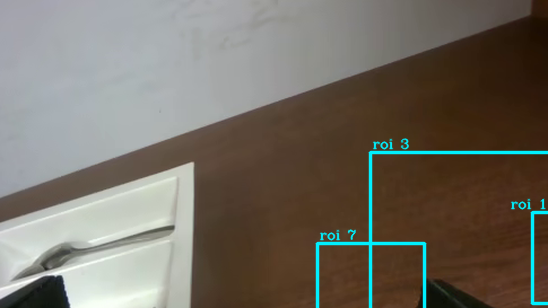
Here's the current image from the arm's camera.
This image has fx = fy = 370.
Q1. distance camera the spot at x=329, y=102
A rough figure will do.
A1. 23 inches

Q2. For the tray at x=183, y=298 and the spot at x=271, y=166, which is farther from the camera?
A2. the spot at x=271, y=166

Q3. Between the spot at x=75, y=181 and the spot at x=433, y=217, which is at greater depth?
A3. the spot at x=75, y=181

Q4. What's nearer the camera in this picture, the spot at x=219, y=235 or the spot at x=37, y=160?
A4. the spot at x=219, y=235

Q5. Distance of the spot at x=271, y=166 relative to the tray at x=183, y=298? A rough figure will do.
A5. 9 inches

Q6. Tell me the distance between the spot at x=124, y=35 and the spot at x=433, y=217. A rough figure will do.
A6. 19 inches

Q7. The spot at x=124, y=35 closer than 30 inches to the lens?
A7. yes

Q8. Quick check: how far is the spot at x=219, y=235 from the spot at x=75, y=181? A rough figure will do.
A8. 13 inches

